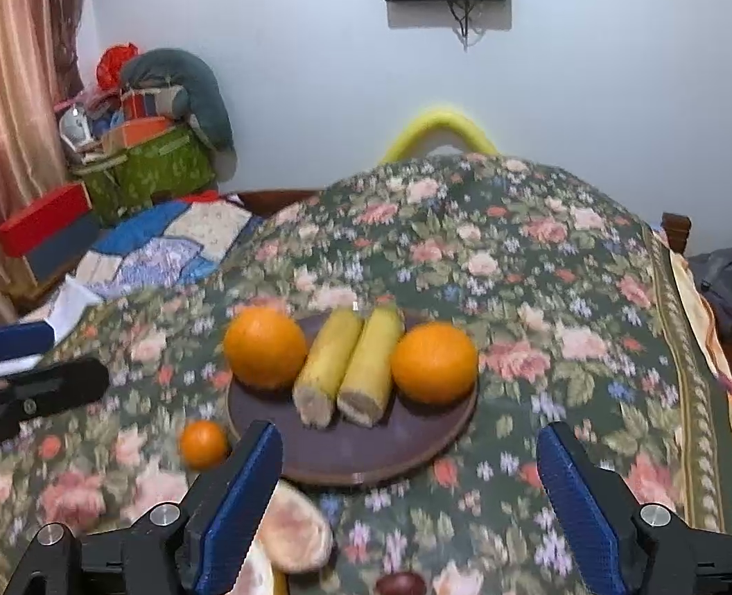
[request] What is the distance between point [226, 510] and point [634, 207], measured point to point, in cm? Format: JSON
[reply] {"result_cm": 164.0}
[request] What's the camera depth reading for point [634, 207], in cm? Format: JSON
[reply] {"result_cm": 132.1}
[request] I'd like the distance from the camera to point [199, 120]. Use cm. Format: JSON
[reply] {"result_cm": 152.8}
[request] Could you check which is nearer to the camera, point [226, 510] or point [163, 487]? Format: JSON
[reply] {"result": "point [226, 510]"}
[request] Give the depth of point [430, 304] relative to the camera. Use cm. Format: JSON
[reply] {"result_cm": 44.4}
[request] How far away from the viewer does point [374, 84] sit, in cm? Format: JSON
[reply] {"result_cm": 139.3}
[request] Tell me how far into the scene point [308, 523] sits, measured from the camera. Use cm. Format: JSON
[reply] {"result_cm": 21.7}
